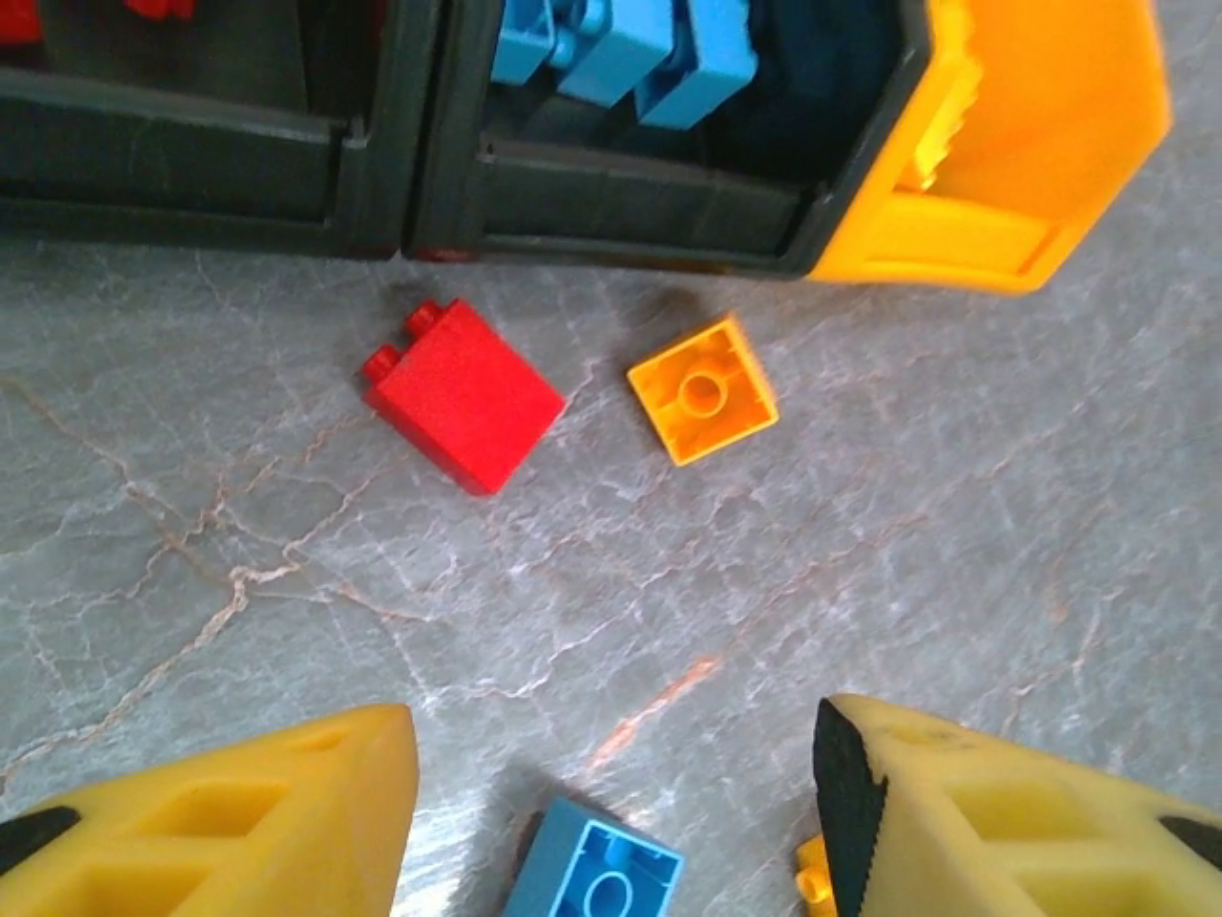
If you flipped this picture across its vertical axis, on which side of the red lego located at column 472, row 405 would the blue lego located at column 715, row 62 be: right or left?
A: right
B: left
=> B: left
Does a push to the left in the image carry the blue lego located at column 715, row 62 away from or toward the red lego located at column 472, row 405?
A: away from
B: toward
=> B: toward
